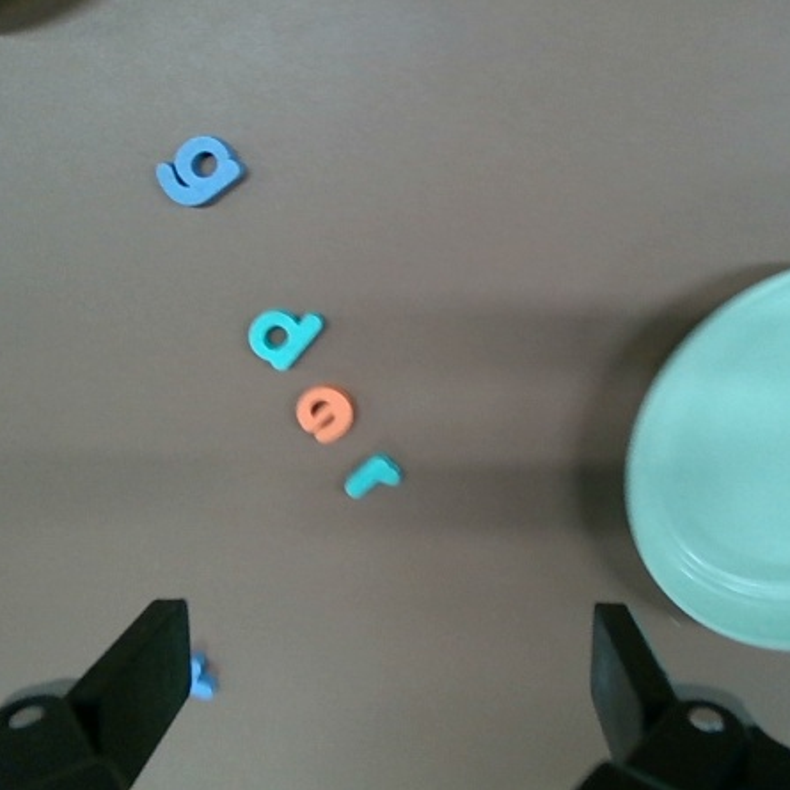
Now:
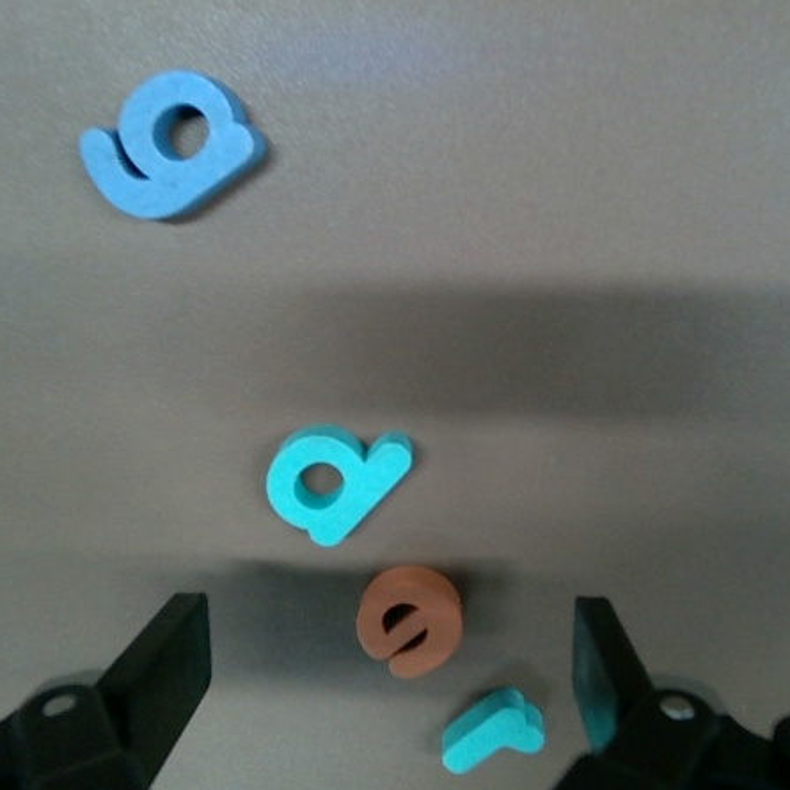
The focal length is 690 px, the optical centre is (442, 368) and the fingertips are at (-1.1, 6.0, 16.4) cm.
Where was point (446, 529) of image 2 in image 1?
[343, 365]
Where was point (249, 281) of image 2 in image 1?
[238, 235]
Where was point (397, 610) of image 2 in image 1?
[318, 404]
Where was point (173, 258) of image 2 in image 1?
[200, 225]
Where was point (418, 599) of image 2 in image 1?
[329, 398]
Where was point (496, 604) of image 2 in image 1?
[371, 405]
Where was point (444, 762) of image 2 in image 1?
[347, 491]
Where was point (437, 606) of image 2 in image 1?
[340, 402]
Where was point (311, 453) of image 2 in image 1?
[271, 321]
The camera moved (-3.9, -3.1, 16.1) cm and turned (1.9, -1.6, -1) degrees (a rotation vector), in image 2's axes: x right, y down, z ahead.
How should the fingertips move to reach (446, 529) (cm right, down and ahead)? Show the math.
Match in image 1: (343, 365)
Lens distortion: small
With the camera's turn undone = (343, 365) rotated by (-1.9, 1.6, 1) degrees = (362, 386)
Parallax in y = 386 - 529 = -143 px
Pixels from centre = 386 - 368 = 18 px
Depth = (focal length * move down - pixels from centre * move ahead) / parallax = (690 * (-3.1) - 18 * 16.1) / (-143) = (-2139 - 289.8) / (-143) = -2428.8 / (-143) = 17.0 cm
Right of the camera = (x - centre x) * depth / focal length = (446 - 442) * 17.0 / 690 = 0.1 cm
Down from the camera = (y - centre y) * depth / focal length = (529 - 368) * 17.0 / 690 = 4.0 cm
From the fingertips = (right, down, depth) - fingertips = (0.1, 4.0, 17.0) - (-1.1, 6.0, 16.4) = (1.2, -2.0, 0.6) cm
Between the fingers? no
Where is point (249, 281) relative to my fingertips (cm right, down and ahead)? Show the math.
Match in image 1: (238, 235)
Lens distortion: small, but the shift is too small to rely on once the turn is undone
Estimated depth: about 15.4 cm
Right of the camera = (x - centre x) * depth / focal length = (249 - 442) * 15.4 / 690 = -4.3 cm
Down from the camera = (y - centre y) * depth / focal length = (281 - 368) * 15.4 / 690 = -1.9 cm
From the fingertips = (right, down, depth) - fingertips = (-4.3, -1.9, 15.4) - (-1.1, 6.0, 16.4) = (-3.2, -7.9, -1.0) cm
Between the fingers? no
